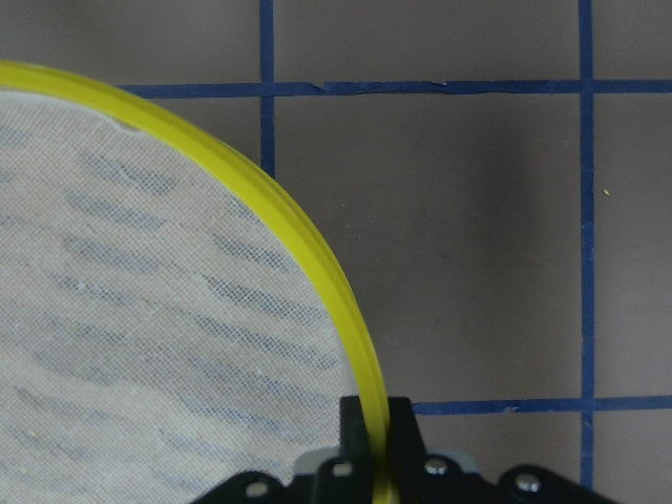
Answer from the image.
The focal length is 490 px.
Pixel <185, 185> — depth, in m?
approximately 0.149 metres
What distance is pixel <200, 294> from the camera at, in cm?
approximately 16.1 centimetres
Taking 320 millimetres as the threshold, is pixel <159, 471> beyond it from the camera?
no
